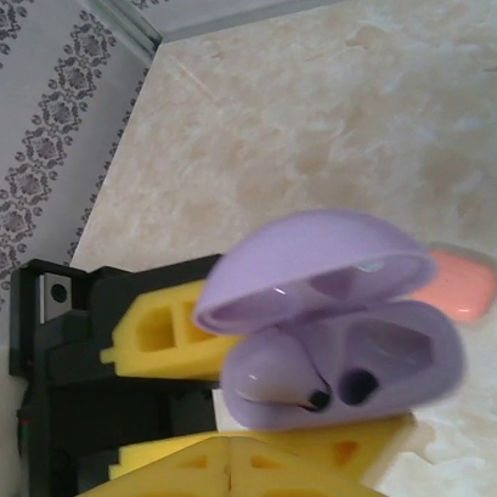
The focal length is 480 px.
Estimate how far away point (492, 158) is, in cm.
37.6
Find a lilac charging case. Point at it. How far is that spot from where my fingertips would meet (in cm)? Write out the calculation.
Where the fingertips would meet: pixel (231, 461), depth: about 9.3 cm
Lilac charging case: pixel (310, 287), depth: about 9.2 cm
Forward = object depth - fingertip depth = 9.2 - 9.3 = -0.1 cm
Right of the fingertips: about 1.5 cm
Down from the fingertips: about -3.4 cm
Straight-line distance = sqrt(forward^2 + right^2 + down^2) = sqrt((-0.1)^2 + 1.5^2 + (-3.4)^2) = 3.7 cm
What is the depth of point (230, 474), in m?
0.07
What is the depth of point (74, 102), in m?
0.73
